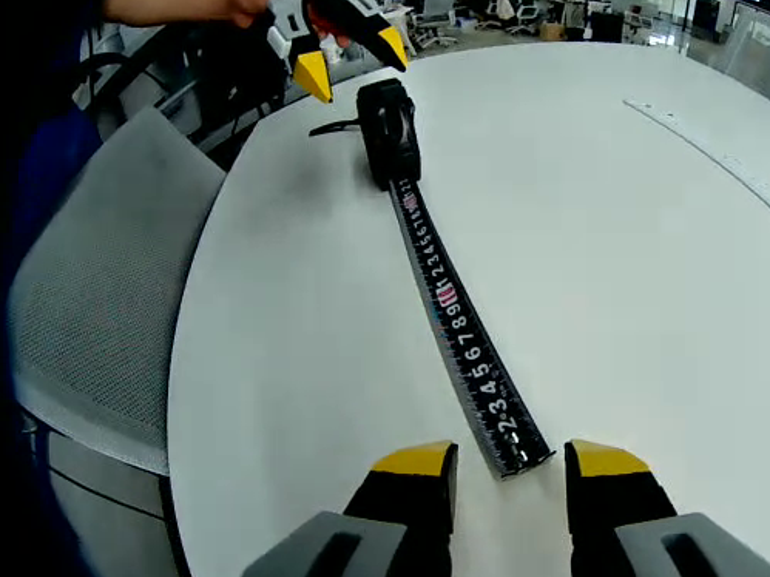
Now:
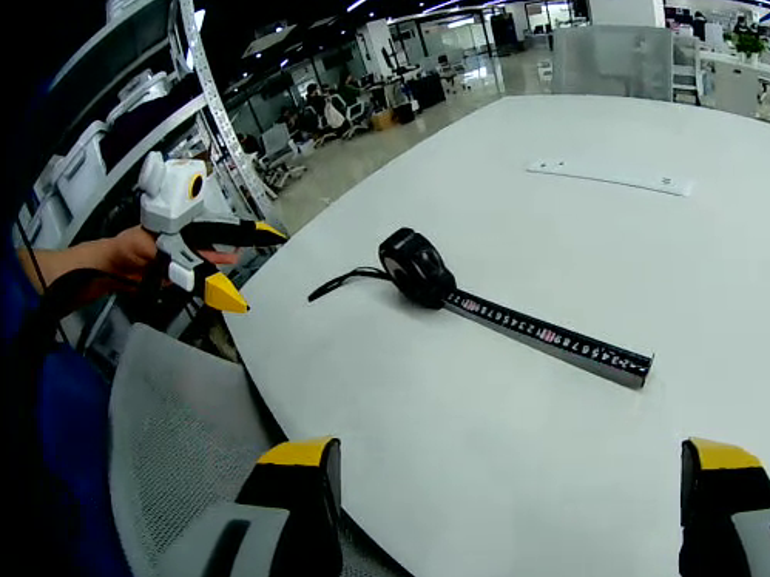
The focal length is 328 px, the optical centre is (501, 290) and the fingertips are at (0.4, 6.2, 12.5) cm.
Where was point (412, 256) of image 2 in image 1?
[388, 107]
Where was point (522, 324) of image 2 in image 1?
[434, 258]
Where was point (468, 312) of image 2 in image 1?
[401, 208]
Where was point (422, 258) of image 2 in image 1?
[396, 115]
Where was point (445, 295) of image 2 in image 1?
[397, 177]
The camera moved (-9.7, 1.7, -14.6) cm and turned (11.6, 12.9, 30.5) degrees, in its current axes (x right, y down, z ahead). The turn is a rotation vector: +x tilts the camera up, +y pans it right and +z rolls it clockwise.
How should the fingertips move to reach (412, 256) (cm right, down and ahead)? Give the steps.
In image 1: (388, 107)
Lens distortion: too large to triangulate
Depth by eye ~ 34.8 cm
Right of the camera ~ -9.7 cm
Down from the camera ~ -3.7 cm
From the fingertips = (right, down, depth) - fingertips = (-9.7, -3.7, 34.8) - (0.4, 6.2, 12.5) = (-10.1, -9.9, 22.3) cm
Is that point where the fingertips would close? no
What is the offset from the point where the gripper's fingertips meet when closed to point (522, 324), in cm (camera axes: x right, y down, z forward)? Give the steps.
In image 1: (434, 258)
Lens distortion: small
Corrected for the turn = (434, 258) rotated by (-11.6, -12.9, -30.5) degrees = (364, 384)
Shift in x = 364 - 522 = -158 px
Pixels from centre = 364 - 501 = -137 px
Depth = (focal length * move right - pixels from centre * move ahead) / shift = (328 * (-9.7) - (-137) * (-14.6)) / (-158) = (-3181.6 - 2000.2) / (-158) = -5181.8 / (-158) = 32.8 cm
Right of the camera = (x - centre x) * depth / focal length = (522 - 501) * 32.8 / 328 = 2.1 cm
Down from the camera = (y - centre y) * depth / focal length = (324 - 290) * 32.8 / 328 = 3.4 cm
From the fingertips = (right, down, depth) - fingertips = (2.1, 3.4, 32.8) - (0.4, 6.2, 12.5) = (1.7, -2.8, 20.3) cm
Is that point where the fingertips would close? no
